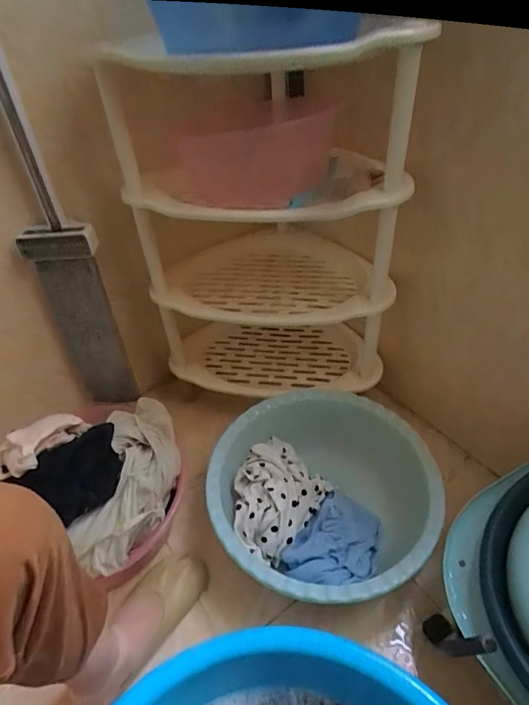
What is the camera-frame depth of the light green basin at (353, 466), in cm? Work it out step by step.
Edge pixels: (206, 496), (445, 496)
Real size parallel to the image plane: about 41.8 cm
Apparent size = 445 - 206 = 239 px
Focal length: about 430 px
Depth = focal length * real size / apparent size = 430 * 41.8 / 239 = 75.2 cm
